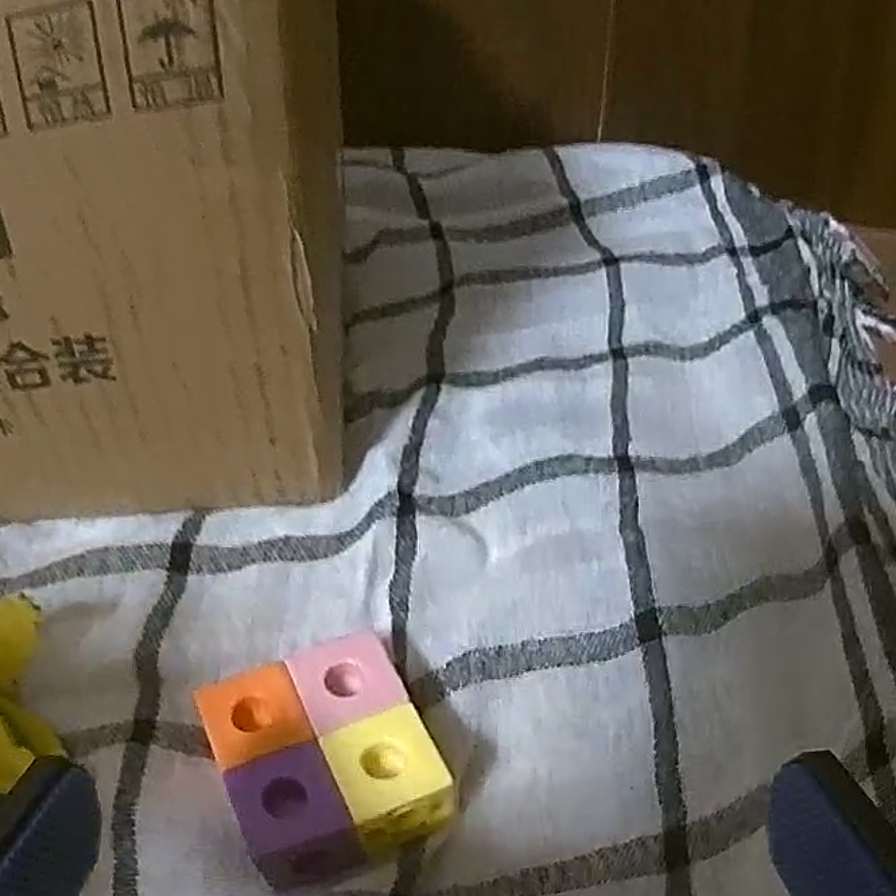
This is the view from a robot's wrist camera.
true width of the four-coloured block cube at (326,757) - 4 cm
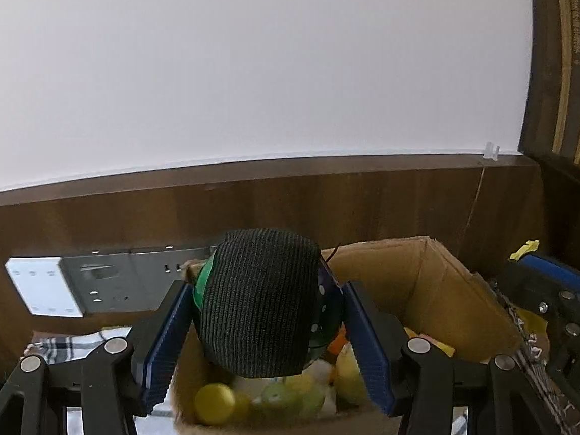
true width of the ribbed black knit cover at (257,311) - 3 cm
